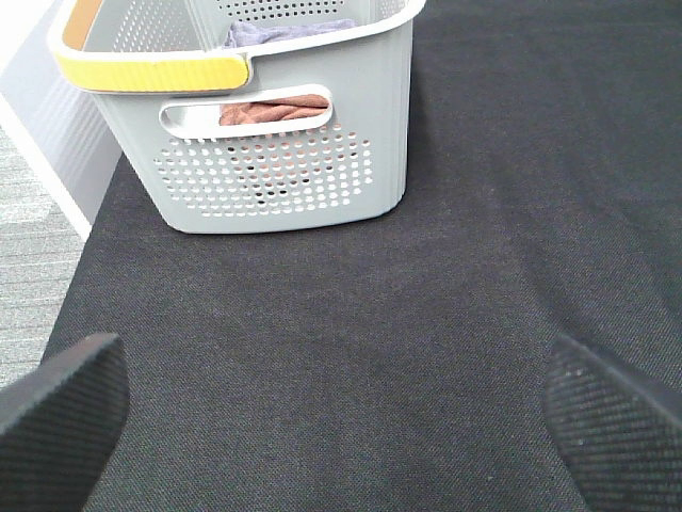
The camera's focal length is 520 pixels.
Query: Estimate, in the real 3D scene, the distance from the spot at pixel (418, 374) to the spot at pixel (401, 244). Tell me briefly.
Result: roughly 116 mm
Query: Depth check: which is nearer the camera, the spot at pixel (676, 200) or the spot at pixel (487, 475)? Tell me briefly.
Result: the spot at pixel (487, 475)
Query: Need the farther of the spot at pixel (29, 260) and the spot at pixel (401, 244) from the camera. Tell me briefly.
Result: The spot at pixel (29, 260) sits farther back.
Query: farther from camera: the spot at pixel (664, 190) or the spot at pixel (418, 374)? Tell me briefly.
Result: The spot at pixel (664, 190) is the farther one.
